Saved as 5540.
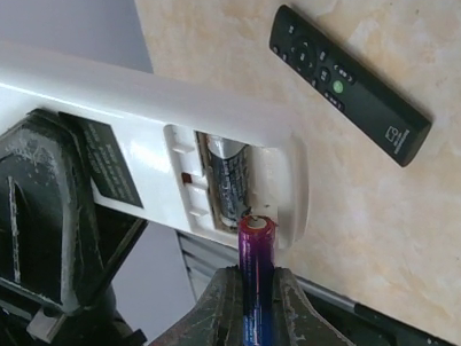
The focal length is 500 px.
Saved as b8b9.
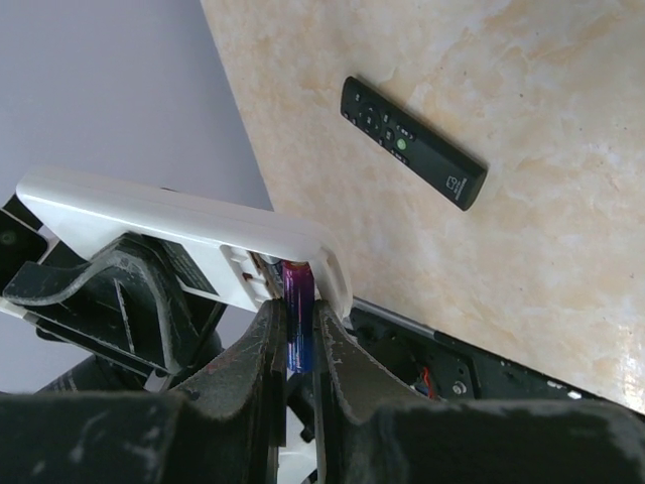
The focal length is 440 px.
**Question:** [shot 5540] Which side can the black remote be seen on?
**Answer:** right

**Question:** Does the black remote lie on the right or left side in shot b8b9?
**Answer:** right

